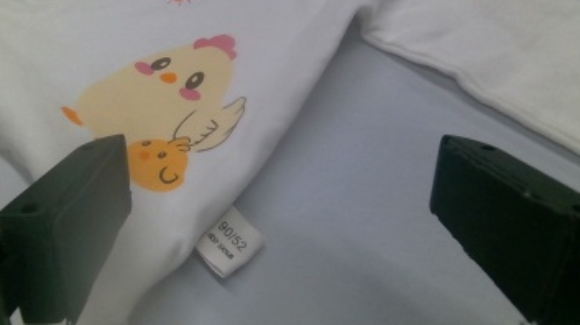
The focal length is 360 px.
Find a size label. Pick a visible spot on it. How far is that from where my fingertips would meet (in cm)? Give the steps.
Where the fingertips would meet: at (275, 148), depth ≈ 11.2 cm
Size label: at (230, 242), depth ≈ 14.4 cm
Ahead = object depth - fingertip depth = 14.4 - 11.2 = 3.2 cm
Right of the fingertips ≈ -1.6 cm
Down from the fingertips ≈ 4.0 cm
Total distance = sqrt(ahead^2 + right^2 + down^2) = sqrt(3.2^2 + (-1.6)^2 + 4.0^2) = 5.4 cm
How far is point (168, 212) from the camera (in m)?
0.15
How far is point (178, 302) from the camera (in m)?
0.13
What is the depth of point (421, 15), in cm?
21.9
